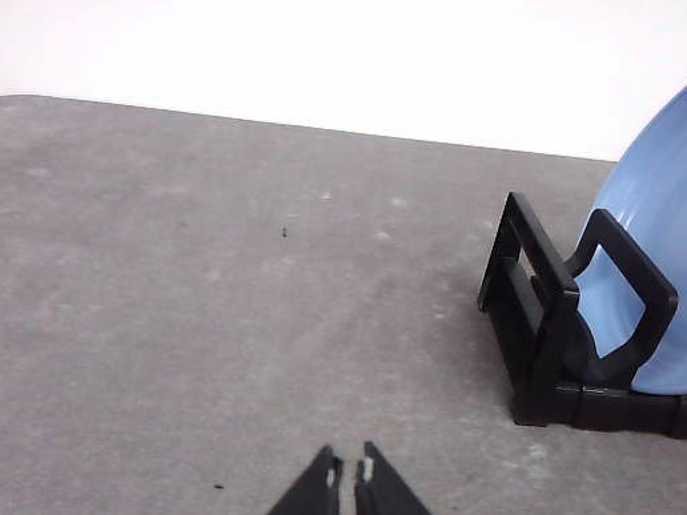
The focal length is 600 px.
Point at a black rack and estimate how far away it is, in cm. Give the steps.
Location: (563, 385)
Endpoints: (612, 431), (629, 236)
Apparent size = sqrt((629 - 612)^2 + (431 - 236)^2) = 196 px
Physical size ≈ 10.5 cm
Distance = focal length * physical size / apparent size = 600 * 10.5 / 196 = 32.1 cm
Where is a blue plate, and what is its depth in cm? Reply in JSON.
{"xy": [682, 189], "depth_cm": 36.6}
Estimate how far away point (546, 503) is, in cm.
26.9
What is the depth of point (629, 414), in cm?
30.9
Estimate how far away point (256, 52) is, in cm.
66.1
